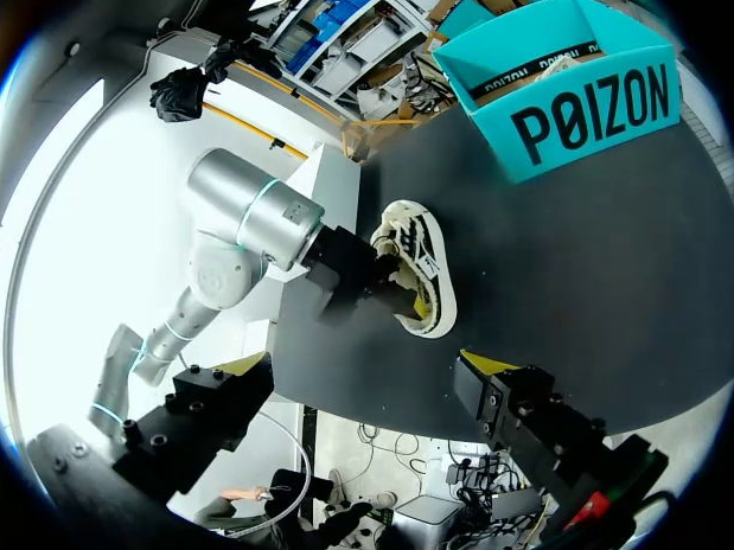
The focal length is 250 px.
Estimate, in the real 3D scene, the distance from the surface at <275, 159> to the surface at <323, 401>. In m, please.

2.04 metres

The surface at <371, 222> is how far from the camera? In m, please.

0.58 metres

Is the surface at <323, 401> less than 0.28 metres from the camera?

no

